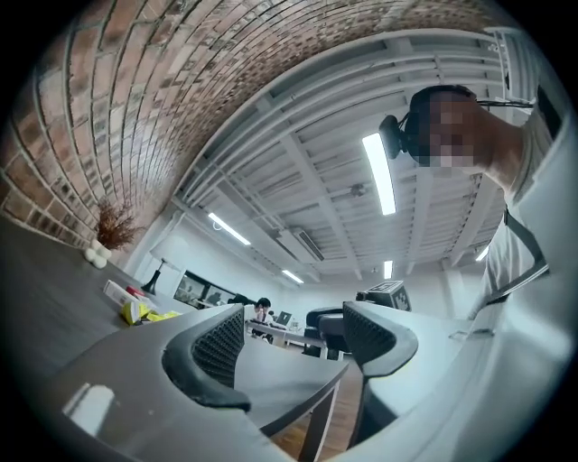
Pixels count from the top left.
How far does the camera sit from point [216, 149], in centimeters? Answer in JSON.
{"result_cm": 205.2}
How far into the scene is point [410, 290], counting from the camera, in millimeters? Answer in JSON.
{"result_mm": 3304}
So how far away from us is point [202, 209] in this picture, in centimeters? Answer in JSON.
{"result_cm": 322.5}
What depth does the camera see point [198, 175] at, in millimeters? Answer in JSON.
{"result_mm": 2022}
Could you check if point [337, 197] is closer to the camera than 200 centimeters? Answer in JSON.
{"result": false}
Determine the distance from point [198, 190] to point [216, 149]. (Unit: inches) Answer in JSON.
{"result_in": 34.2}
